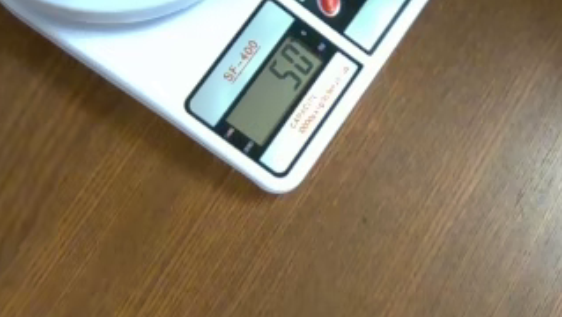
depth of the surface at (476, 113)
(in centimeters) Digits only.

28.9

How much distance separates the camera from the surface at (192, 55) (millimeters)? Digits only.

264

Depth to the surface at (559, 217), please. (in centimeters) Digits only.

27.8

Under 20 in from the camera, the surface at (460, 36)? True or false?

True

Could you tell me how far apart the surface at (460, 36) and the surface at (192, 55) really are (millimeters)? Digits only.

137

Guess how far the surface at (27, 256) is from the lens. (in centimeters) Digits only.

25.9

